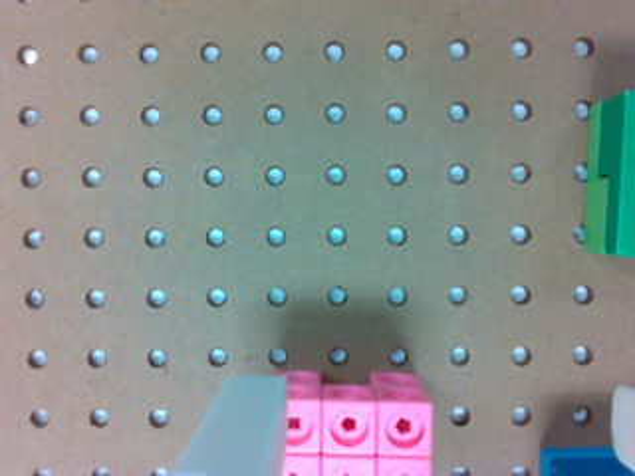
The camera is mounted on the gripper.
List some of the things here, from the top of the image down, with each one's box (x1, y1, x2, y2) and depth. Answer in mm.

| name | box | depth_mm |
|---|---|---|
| green plastic block | [583, 91, 635, 256] | 229 |
| pink plastic cube block | [276, 371, 321, 454] | 230 |
| pink plastic cube block | [371, 373, 433, 458] | 214 |
| pink plastic cube block | [321, 385, 377, 456] | 215 |

